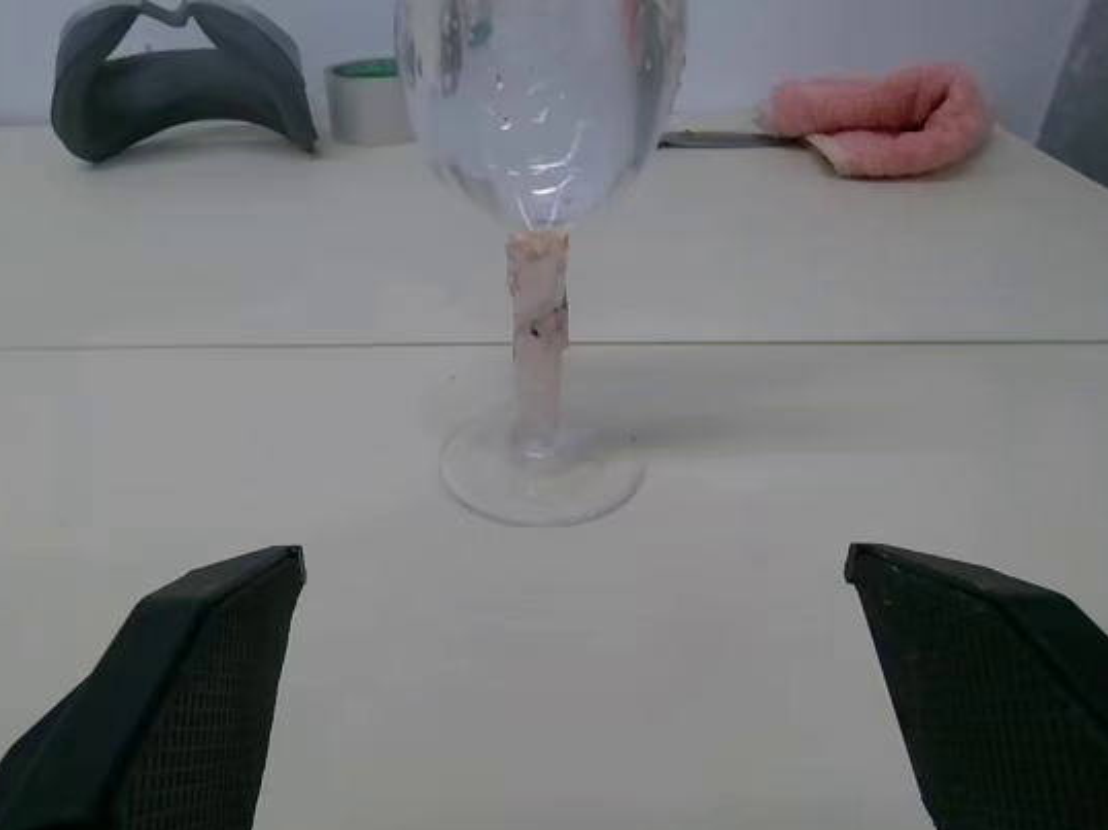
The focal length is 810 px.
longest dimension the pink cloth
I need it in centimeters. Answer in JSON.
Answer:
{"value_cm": 12.4}
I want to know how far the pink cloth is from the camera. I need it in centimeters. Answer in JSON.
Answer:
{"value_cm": 52.3}
